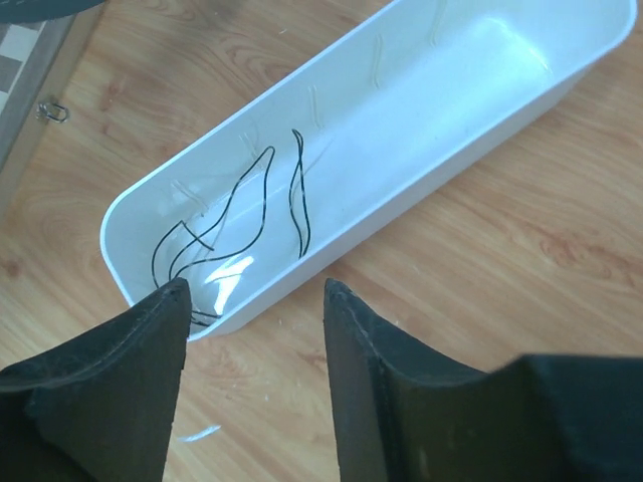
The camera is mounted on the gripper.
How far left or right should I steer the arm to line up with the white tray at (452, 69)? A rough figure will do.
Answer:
My estimate is 0.14 metres to the right.
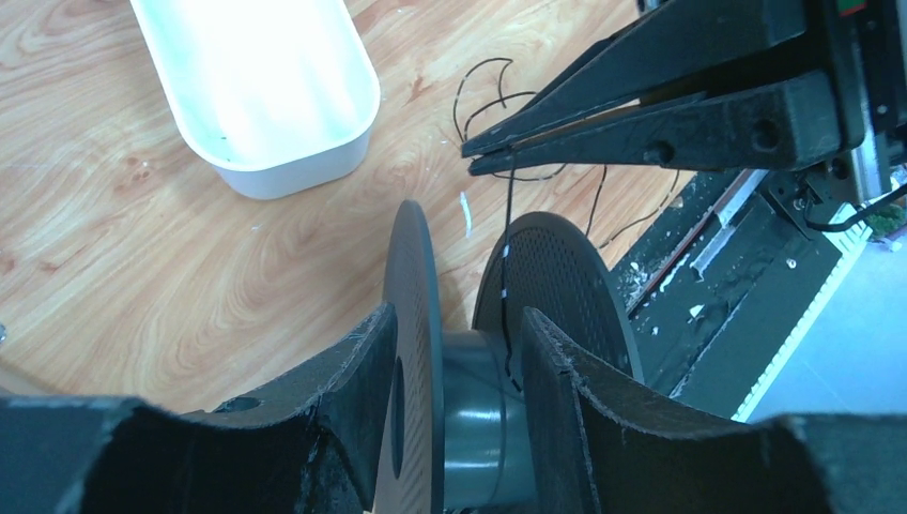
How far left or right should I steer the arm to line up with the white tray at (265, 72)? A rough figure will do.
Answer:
My estimate is 0.13 metres to the left.
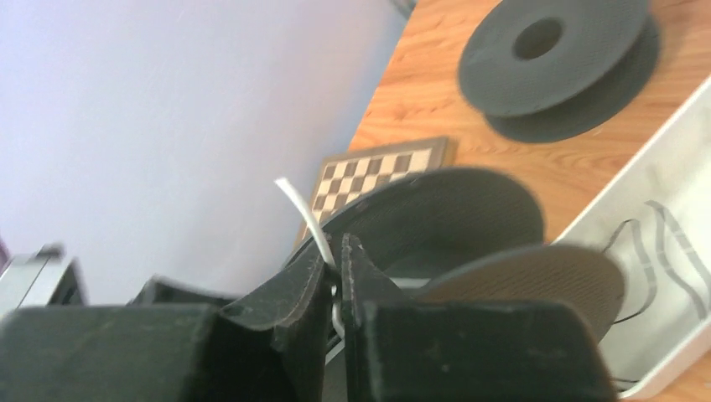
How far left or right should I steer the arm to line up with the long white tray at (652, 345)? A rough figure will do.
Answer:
My estimate is 0.25 metres to the right.
